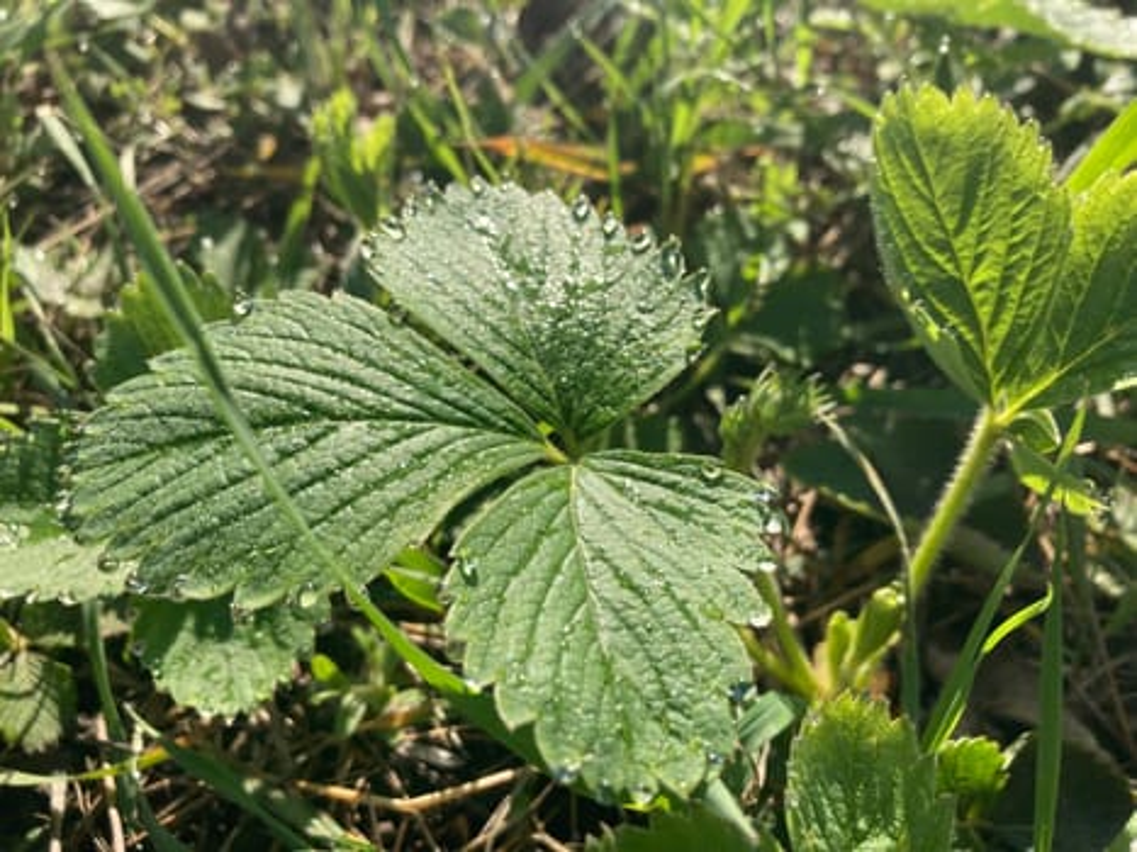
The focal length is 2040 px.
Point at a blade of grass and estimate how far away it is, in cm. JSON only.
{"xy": [215, 376], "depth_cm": 19.1}
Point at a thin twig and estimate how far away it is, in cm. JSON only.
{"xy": [412, 799], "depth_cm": 23.7}
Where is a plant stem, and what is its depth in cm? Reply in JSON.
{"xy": [955, 500], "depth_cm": 23.4}
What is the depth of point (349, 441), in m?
0.211
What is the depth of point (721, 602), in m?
0.201
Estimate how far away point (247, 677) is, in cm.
22.2
